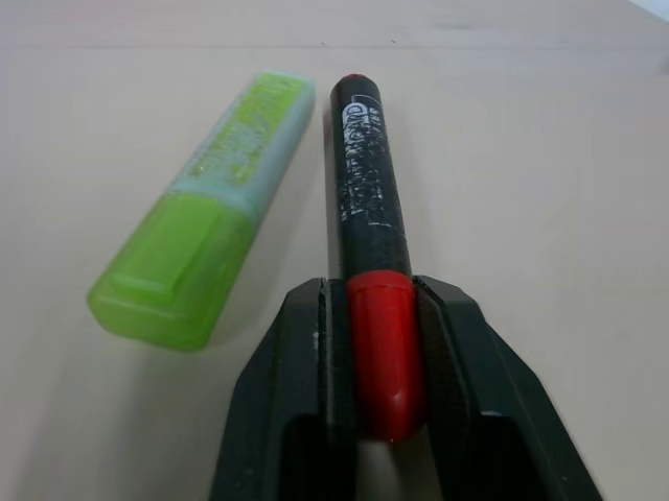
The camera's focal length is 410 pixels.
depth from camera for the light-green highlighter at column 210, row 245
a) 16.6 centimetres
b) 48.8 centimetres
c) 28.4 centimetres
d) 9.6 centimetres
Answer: d)
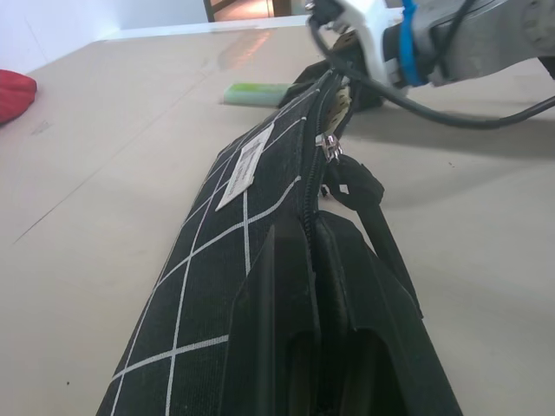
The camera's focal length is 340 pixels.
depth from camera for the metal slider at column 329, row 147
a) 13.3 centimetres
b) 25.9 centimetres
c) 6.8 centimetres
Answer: a)
